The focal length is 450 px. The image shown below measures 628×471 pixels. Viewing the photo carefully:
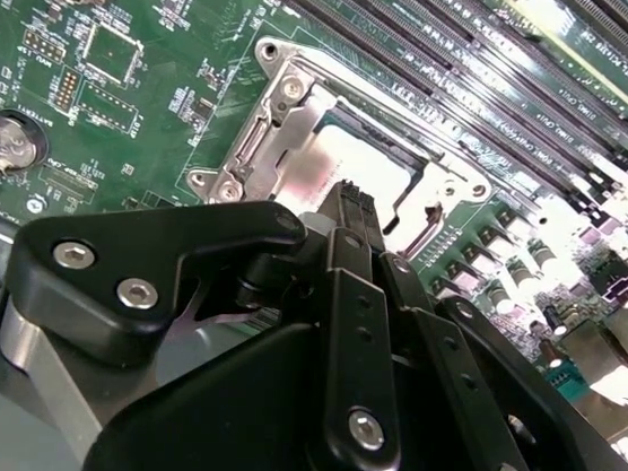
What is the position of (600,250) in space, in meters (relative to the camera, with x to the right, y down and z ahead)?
(0.121, 0.006, 0.189)

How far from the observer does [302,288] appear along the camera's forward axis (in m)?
0.109

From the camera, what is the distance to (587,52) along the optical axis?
0.147m

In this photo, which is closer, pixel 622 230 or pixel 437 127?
pixel 437 127

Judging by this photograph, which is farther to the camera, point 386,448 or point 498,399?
point 498,399

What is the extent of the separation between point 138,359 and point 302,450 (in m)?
0.030

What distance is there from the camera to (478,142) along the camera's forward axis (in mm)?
164

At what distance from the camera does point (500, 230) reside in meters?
0.182

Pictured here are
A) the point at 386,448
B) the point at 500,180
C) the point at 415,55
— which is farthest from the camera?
the point at 500,180

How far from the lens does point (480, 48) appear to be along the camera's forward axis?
0.146 m

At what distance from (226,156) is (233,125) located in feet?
0.038

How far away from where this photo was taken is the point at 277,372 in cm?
7.5

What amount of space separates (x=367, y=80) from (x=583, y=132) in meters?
0.080

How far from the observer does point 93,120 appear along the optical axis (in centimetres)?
16.4

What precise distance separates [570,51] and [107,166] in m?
0.170

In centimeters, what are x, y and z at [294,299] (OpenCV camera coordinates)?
(-0.5, 1.6, 10.8)

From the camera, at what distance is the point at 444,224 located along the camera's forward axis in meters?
0.183

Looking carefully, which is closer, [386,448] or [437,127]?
[386,448]

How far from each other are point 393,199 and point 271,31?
0.238ft

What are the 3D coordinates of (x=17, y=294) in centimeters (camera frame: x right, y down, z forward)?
(-4.8, 0.9, 7.0)

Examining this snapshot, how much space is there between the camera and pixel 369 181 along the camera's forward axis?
0.542 ft

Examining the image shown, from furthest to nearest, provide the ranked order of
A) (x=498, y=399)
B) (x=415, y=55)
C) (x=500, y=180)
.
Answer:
(x=500, y=180), (x=415, y=55), (x=498, y=399)
